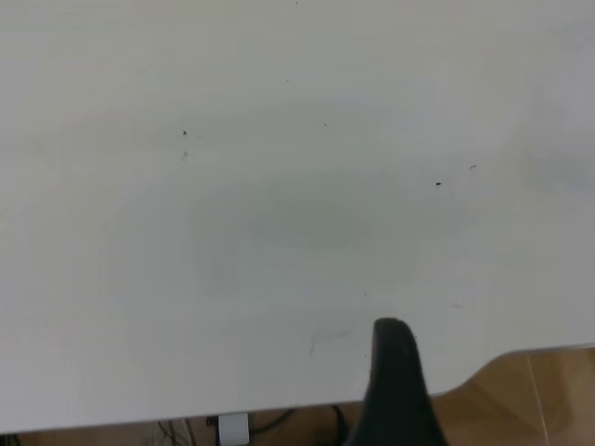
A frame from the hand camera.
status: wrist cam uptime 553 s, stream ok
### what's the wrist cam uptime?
553 s

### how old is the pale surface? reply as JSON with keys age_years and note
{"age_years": null, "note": "can't tell its age from a photo"}

### Estimate depth: point (165, 53). (in cm) Reply in plain English.
Around 50.6 centimetres.

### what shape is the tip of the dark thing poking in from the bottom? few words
narrow with a rounded end

### How far off is the wooden floor at (539, 390) from point (539, 337), in cm? Reply in plain English.
I get 95.7 centimetres.

### Depth reading at point (420, 22), in cm? Reply in plain English.
I'd say 50.7 centimetres.

### Okay, point (459, 192) versus the wooden floor at (539, 390): which one's closer to the camera? Reply in plain English.
I'd say point (459, 192).

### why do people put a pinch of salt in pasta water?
It seasons the pasta while it cooks.

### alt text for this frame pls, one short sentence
A scuffed pale flat surface seen from above, with a dark blurry object at the bottom edge.

